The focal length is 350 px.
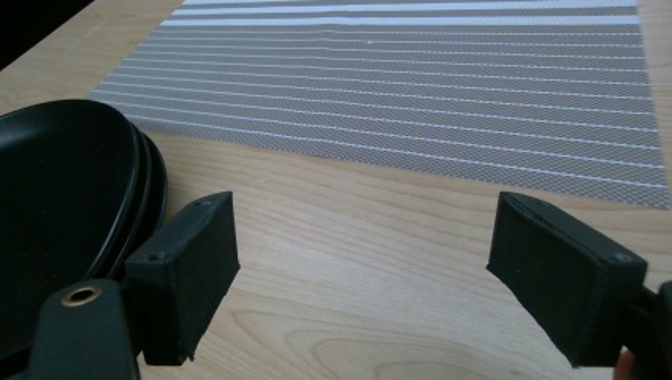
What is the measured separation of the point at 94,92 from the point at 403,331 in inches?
14.24

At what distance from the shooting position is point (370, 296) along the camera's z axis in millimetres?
165

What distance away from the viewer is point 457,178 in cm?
19.2

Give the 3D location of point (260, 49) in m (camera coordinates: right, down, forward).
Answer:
(-0.069, -0.129, 0.316)

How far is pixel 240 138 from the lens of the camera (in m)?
0.25

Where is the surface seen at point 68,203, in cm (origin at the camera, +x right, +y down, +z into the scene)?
(-16.8, 0.9, 21.5)

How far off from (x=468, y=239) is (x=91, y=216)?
0.21 metres

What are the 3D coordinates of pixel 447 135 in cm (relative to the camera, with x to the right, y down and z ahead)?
(6.9, -3.3, 21.1)

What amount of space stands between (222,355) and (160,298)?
4.61 inches

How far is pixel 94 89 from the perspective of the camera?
1.114 ft

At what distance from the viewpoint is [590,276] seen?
64 millimetres

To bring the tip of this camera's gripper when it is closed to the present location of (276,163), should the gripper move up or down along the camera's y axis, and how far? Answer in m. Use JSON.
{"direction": "up", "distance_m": 0.024}

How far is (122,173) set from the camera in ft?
0.68

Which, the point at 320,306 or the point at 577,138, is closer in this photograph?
the point at 320,306

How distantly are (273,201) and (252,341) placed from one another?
80mm

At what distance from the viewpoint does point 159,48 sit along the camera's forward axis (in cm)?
36.2

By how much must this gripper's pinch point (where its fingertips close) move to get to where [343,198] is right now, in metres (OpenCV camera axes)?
(-0.004, -0.001, 0.089)

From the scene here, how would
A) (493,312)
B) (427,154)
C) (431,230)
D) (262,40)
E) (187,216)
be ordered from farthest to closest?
(262,40) → (427,154) → (431,230) → (493,312) → (187,216)

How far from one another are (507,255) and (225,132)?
0.22 metres

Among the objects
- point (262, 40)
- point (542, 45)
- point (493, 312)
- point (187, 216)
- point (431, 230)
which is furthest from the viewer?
point (262, 40)

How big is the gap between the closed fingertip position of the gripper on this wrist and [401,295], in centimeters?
7.0

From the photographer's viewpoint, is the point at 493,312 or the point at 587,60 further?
the point at 587,60

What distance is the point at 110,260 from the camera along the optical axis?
0.525ft

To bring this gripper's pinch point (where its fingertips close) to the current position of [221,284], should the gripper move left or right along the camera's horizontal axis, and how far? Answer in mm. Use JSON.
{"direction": "left", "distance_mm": 38}

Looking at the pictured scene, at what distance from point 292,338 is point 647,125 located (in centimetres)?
21.8

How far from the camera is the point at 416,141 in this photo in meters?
0.21
